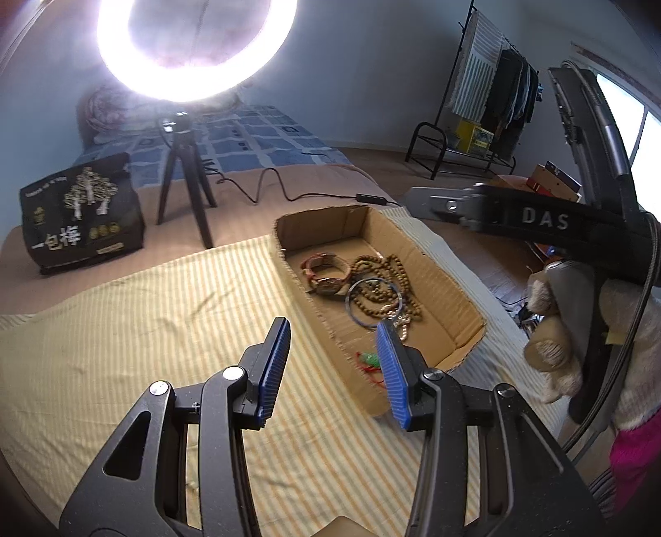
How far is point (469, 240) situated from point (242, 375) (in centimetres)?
135.9

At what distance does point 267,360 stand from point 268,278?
0.251 metres

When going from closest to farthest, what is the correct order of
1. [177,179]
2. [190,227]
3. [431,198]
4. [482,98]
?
[431,198] < [190,227] < [177,179] < [482,98]

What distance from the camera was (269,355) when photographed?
0.089 metres

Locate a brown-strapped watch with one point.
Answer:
(326, 273)

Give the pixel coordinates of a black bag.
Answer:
(83,215)

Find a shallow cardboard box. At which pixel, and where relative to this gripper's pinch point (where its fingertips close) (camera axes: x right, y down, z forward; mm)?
(455, 285), offset (159, -3, 168)

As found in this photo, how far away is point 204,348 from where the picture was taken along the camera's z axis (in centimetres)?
23.8

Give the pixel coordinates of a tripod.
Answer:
[193, 184]

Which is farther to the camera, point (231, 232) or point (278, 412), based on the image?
point (231, 232)

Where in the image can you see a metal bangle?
(355, 314)

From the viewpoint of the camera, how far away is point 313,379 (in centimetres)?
24.2

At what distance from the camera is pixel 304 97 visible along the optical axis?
57.39 inches

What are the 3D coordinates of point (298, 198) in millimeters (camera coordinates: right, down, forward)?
(-66, -125, 500)

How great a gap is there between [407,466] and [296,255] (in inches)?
12.09

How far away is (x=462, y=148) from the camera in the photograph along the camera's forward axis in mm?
1837

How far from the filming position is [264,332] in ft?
0.887

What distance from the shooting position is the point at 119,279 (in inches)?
10.27

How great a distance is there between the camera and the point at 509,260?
1.157 metres

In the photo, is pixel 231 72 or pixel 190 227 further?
pixel 190 227

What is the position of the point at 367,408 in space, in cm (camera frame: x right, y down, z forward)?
(3.6, 14.7, 22.1)

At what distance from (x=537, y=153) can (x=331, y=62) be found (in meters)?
2.338
